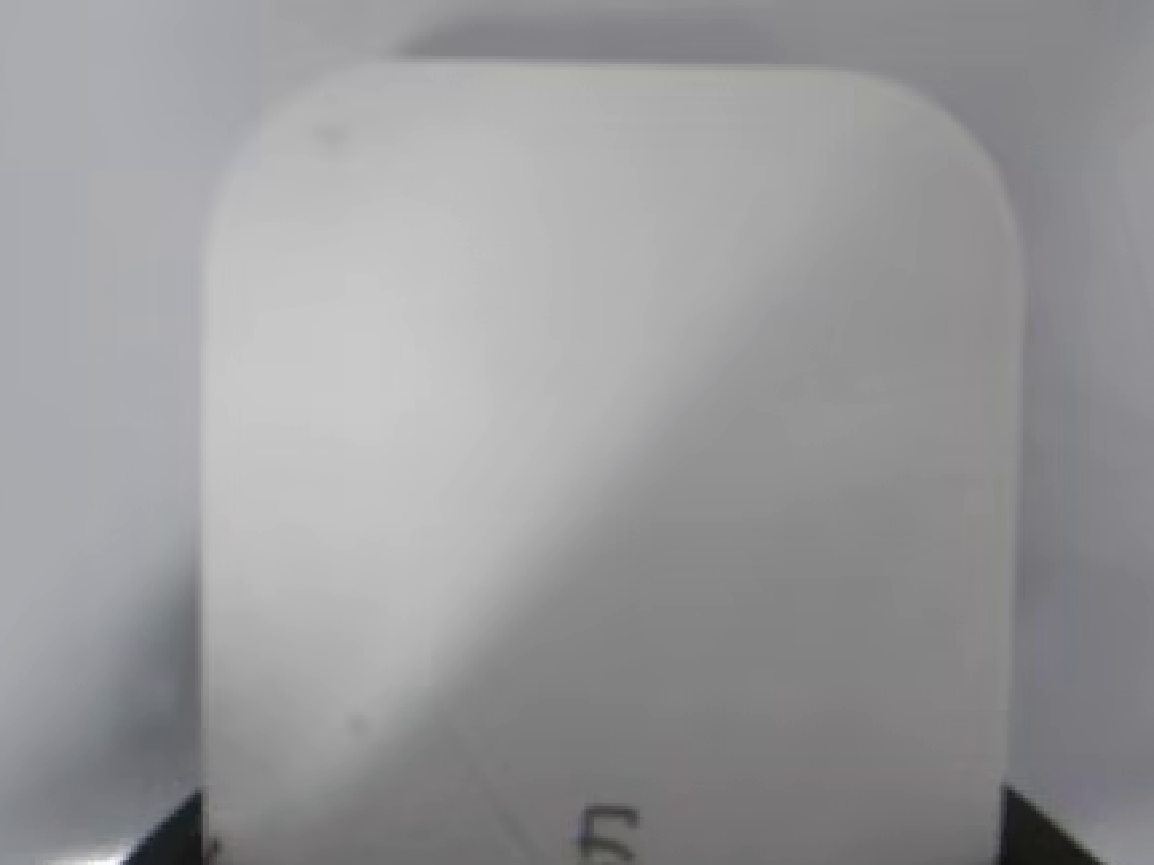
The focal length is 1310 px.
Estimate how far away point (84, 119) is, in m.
0.128
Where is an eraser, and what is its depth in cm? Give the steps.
Position in the image: (603, 617)
Edges: (204, 672), (1010, 672)
Size in the image = 1010 - 204 = 806 px
True size ≈ 6.4 cm
Distance from the camera = focal length × true size / size in the image = 1310 × 6.4 / 806 = 10.4 cm
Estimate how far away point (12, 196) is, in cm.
12.8
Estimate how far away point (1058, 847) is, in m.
0.103
